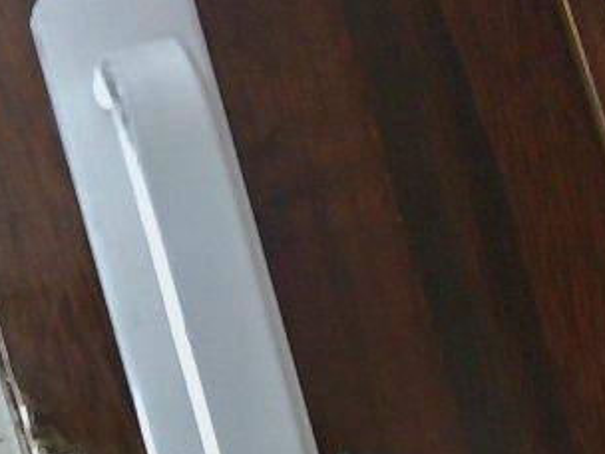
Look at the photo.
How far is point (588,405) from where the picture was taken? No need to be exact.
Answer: 284 millimeters
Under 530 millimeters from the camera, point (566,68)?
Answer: yes
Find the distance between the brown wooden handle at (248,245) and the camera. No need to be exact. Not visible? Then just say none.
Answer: none
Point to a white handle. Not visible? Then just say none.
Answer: (201,369)
